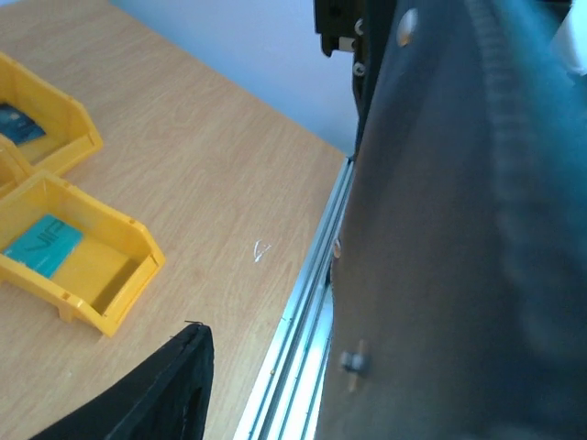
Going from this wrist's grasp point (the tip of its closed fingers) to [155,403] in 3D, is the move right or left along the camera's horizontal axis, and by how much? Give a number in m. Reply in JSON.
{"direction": "left", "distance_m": 0.023}

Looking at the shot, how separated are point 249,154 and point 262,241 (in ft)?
0.65

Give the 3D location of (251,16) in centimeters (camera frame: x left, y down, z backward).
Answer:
(8.1, -42.1, -74.9)

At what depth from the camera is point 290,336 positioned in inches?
21.00

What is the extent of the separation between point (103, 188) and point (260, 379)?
0.36m

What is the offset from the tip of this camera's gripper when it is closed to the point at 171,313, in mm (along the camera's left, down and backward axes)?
(159, 95, -382)

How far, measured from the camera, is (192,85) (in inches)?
29.54

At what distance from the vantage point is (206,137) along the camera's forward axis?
26.97 inches

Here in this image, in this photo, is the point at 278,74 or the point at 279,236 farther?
the point at 278,74

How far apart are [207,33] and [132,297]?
628 mm

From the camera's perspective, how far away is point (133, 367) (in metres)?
0.42

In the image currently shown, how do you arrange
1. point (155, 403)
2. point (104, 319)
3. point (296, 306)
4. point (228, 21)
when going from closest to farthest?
point (155, 403) < point (104, 319) < point (296, 306) < point (228, 21)

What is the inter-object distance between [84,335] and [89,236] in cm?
13.2

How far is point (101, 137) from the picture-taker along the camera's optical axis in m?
0.58

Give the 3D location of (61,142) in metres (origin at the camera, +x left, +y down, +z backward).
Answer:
(0.347, -0.114, -0.540)

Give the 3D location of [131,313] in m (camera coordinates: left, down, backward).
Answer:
(0.203, 0.123, -0.455)

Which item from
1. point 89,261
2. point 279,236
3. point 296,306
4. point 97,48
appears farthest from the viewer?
point 97,48

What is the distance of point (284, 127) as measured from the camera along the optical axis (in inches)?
31.79

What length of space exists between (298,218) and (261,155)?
15.6 centimetres

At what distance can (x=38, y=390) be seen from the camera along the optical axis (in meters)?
0.37

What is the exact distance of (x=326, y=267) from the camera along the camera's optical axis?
639 mm

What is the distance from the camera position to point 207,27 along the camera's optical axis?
0.79 m

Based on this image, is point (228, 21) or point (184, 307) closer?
point (184, 307)

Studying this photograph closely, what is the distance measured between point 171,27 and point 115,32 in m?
0.13

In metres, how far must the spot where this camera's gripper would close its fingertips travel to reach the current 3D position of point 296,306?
0.48

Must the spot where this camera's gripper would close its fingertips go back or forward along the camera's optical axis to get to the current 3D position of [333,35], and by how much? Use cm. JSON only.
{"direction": "forward", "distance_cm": 8.5}

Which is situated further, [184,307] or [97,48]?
[97,48]
